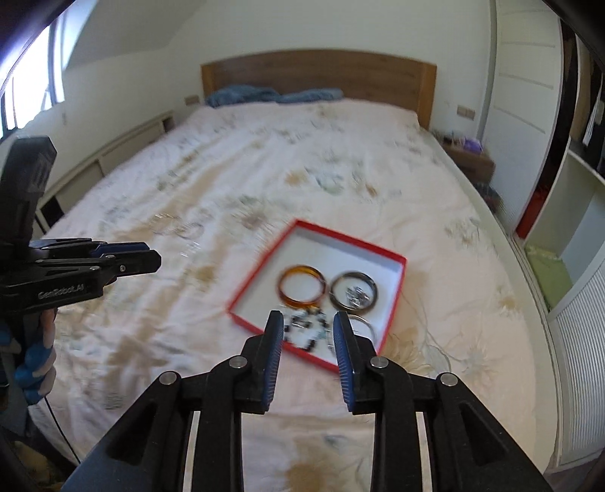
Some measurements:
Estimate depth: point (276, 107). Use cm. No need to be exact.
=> 120 cm
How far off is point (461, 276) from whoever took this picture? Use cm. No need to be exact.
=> 35 cm
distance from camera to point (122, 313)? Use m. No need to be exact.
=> 0.32 m
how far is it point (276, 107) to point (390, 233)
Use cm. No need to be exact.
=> 121 cm
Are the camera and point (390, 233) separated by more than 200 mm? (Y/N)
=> Y
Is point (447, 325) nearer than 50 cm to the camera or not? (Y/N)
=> Y
